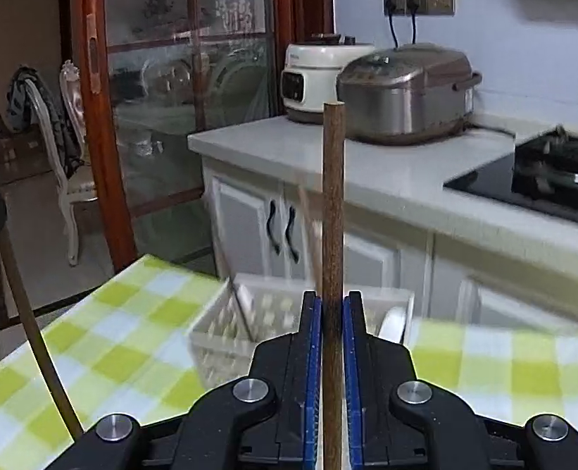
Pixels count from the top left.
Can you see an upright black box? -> no
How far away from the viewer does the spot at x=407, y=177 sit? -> approx. 74 cm
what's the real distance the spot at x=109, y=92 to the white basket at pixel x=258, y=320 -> approx. 102 cm
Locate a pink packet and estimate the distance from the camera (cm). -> not in view
